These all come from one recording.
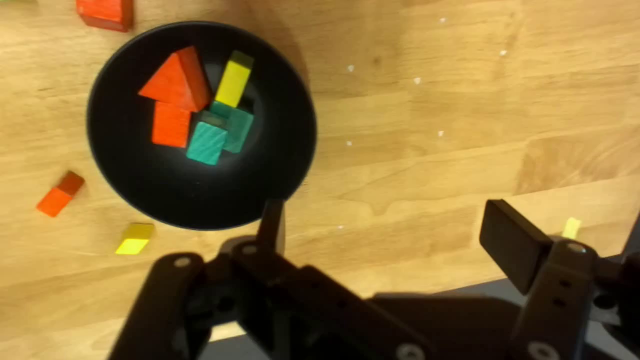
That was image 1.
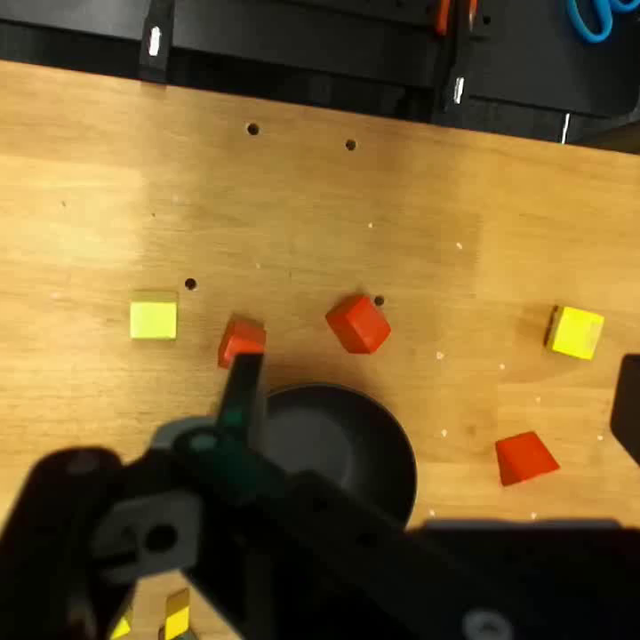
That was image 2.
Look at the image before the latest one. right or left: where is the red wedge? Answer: left
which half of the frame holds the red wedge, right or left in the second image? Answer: right
